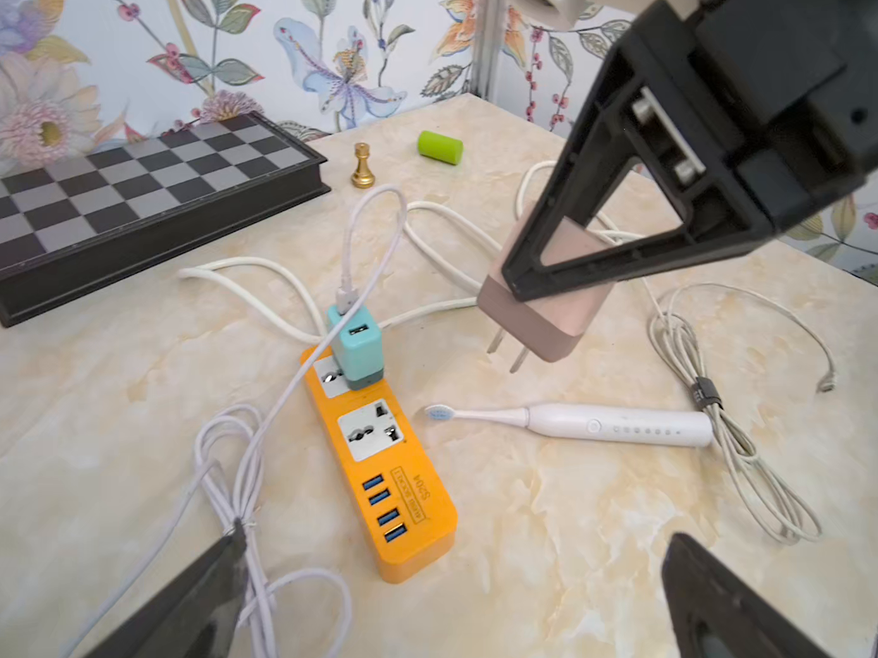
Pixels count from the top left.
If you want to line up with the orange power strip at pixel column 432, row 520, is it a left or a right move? left
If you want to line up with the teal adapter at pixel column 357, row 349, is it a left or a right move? left
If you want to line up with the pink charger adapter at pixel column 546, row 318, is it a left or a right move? right
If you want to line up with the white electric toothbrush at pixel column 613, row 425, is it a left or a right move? right
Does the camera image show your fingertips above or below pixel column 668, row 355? below
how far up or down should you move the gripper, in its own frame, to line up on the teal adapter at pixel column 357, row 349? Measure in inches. down by 1.9 inches
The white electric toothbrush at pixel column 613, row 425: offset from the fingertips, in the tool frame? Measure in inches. right by 4.4 inches; down by 4.5 inches; forward by 7.0 inches
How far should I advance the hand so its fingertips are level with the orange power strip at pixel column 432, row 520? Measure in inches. about 4.2 inches
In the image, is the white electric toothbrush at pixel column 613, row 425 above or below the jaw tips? above
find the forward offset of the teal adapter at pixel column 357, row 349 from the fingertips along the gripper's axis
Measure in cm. about 16.7 centimetres
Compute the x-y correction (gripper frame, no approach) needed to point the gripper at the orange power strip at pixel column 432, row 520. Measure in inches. left by 0.5 inches; down by 4.6 inches
